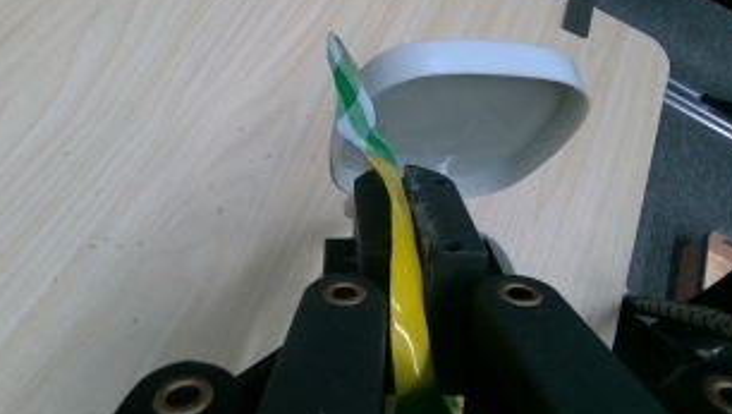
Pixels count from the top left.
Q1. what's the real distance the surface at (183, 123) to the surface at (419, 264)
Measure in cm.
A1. approx 25.2 cm

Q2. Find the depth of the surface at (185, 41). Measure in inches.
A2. I'd say 12.7 in.

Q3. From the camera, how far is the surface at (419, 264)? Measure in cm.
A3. About 8.8 cm from the camera.

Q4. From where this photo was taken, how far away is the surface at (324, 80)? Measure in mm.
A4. About 337 mm.

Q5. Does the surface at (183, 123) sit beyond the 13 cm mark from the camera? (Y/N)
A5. Y

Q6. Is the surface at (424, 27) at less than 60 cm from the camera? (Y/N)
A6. Y

